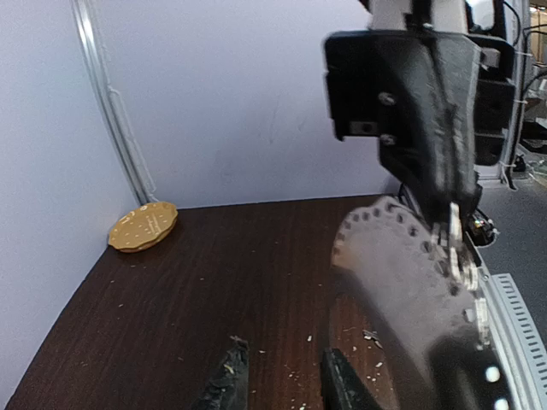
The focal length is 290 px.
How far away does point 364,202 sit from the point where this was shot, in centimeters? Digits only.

63.1

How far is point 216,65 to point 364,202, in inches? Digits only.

17.9

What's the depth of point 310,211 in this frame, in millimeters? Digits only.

630

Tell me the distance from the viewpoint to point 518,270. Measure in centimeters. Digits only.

37.6

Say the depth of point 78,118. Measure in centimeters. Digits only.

55.0

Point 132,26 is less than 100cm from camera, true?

Yes

